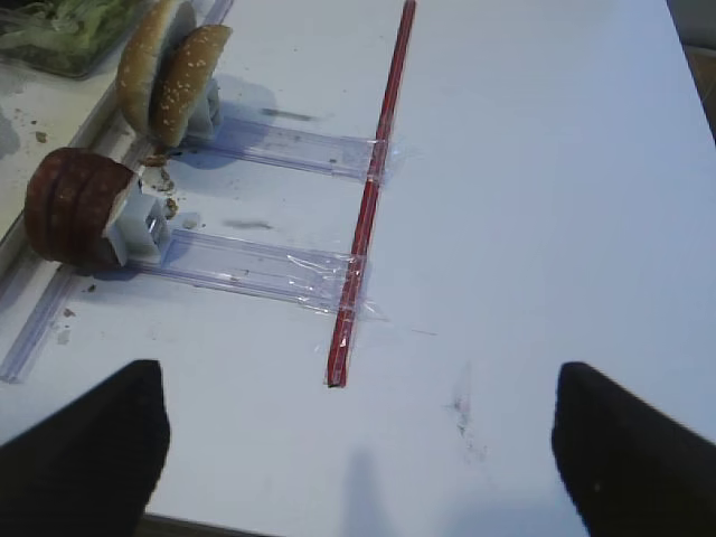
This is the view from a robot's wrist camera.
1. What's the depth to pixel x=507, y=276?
33.9 centimeters
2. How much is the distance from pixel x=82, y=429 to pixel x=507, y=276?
28.6 centimeters
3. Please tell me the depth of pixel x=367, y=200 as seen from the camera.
36.4 centimeters
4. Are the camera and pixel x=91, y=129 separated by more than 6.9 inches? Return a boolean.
True
